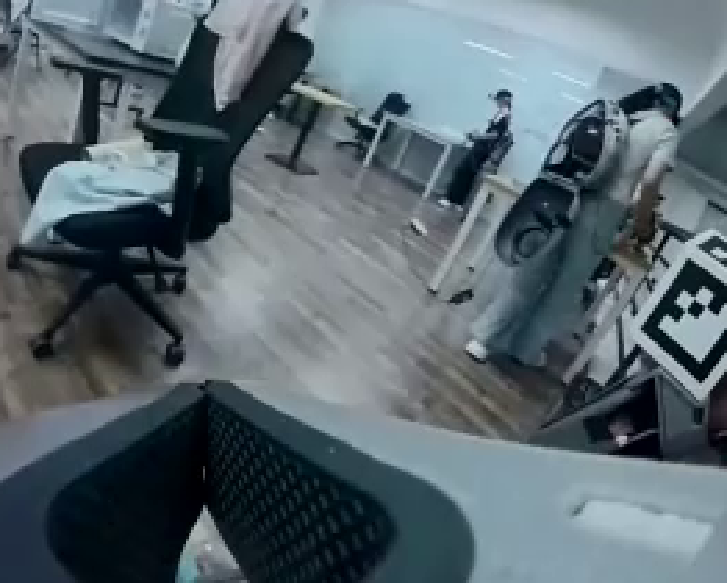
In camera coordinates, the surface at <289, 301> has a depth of 1.884m.
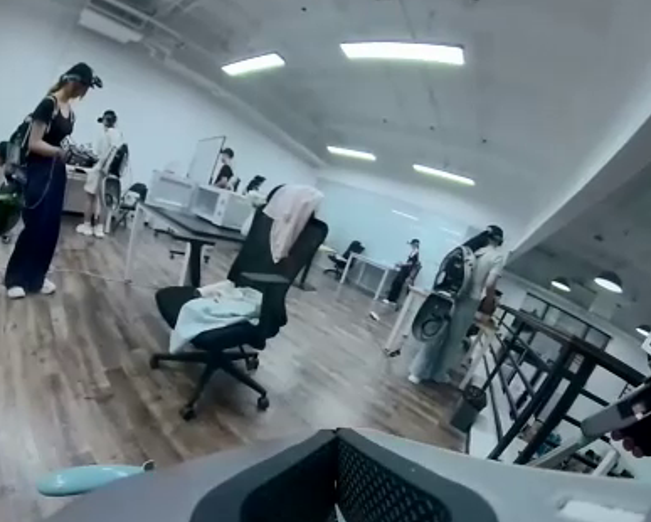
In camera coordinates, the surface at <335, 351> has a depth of 2.240m.
